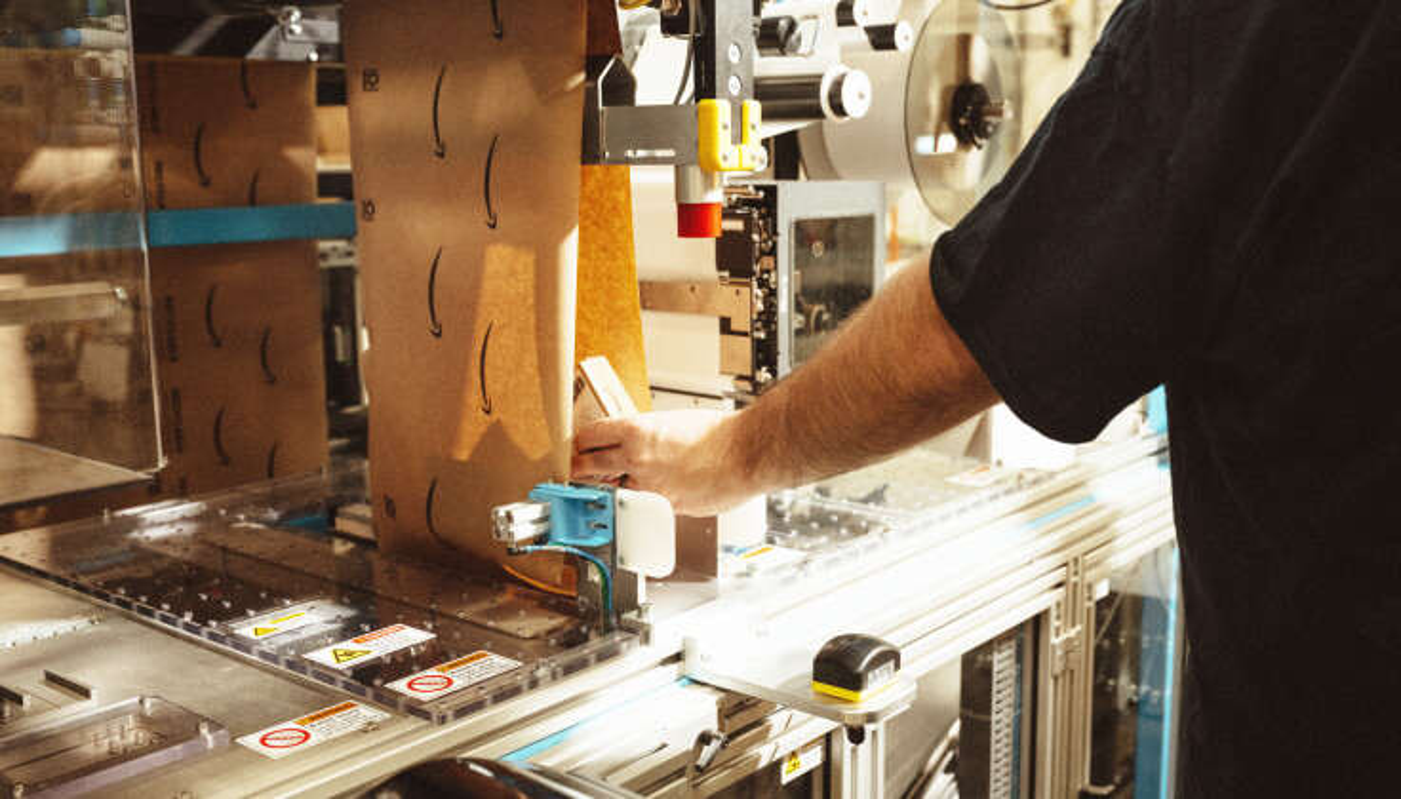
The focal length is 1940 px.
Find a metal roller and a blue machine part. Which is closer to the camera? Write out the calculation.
Metal roller: at (815, 96), depth ~ 215.9 cm
Blue machine part: at (577, 514), depth ~ 185.9 cm
Comparison: 185.9 < 215.9
Closer to the camera: blue machine part
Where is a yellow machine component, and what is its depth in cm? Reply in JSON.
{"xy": [849, 693], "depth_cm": 172.3}
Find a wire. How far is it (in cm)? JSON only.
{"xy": [589, 558], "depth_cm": 187.5}
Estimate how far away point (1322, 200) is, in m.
1.381
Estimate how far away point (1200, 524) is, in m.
1.550
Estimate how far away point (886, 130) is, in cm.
245.8
